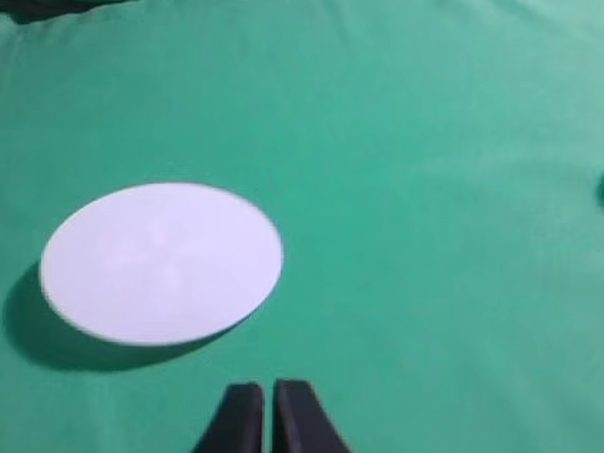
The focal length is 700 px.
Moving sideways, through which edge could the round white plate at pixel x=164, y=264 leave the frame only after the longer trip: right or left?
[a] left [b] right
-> b
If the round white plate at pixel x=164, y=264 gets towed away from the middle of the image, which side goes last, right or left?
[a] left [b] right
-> b
